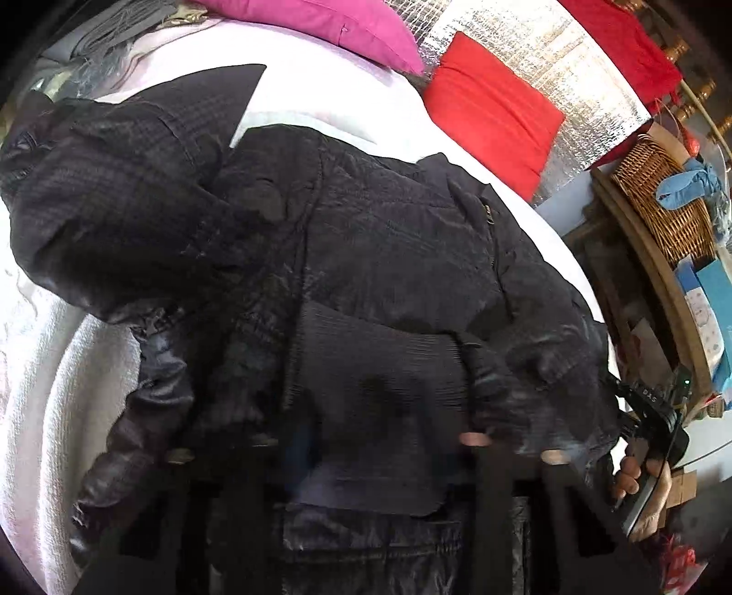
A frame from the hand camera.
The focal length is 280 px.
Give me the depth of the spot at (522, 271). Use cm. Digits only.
26.3
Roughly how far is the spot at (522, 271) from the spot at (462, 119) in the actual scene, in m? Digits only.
0.456
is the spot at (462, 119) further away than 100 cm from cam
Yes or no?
No
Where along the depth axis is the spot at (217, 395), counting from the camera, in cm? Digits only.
9.1
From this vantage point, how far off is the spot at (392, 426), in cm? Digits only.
11.4
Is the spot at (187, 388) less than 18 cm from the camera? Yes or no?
Yes
